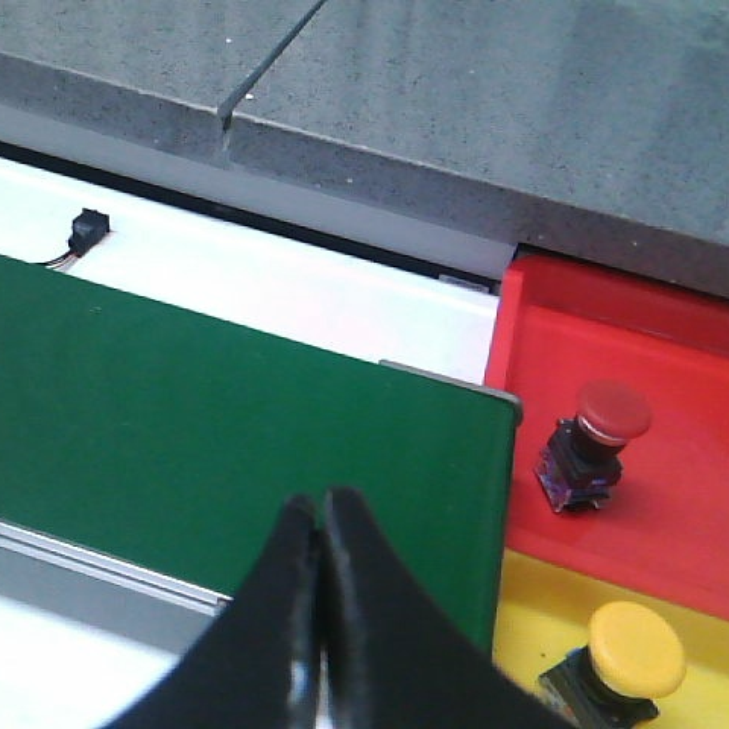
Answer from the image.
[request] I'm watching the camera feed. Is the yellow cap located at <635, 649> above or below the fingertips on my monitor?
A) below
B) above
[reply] A
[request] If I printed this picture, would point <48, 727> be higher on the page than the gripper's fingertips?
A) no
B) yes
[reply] A
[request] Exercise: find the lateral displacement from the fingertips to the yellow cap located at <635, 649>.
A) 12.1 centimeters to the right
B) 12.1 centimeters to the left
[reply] A
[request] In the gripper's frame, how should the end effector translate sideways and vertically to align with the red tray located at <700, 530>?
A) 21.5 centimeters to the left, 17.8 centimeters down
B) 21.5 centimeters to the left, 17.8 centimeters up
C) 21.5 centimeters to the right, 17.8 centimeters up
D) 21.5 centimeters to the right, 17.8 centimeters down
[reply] D
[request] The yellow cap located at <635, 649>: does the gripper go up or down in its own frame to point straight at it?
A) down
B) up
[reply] A
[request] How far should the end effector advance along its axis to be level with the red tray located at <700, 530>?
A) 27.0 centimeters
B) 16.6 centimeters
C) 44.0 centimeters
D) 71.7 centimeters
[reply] A
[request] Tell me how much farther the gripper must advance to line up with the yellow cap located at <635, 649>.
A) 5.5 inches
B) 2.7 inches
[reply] A
